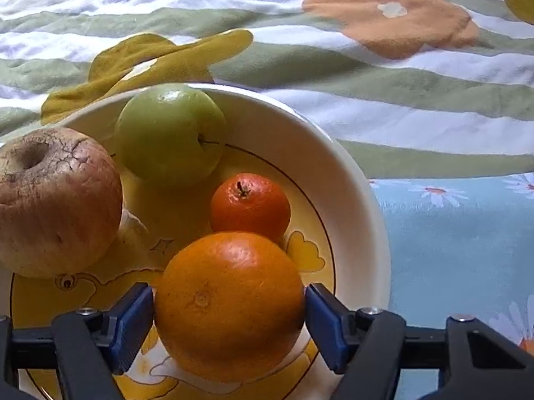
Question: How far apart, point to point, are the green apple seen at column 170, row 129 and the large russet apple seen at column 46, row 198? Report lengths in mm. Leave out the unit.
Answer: 66

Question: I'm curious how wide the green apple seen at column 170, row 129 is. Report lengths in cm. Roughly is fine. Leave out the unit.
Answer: 5

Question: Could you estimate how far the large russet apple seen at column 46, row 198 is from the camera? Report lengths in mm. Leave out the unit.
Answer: 157

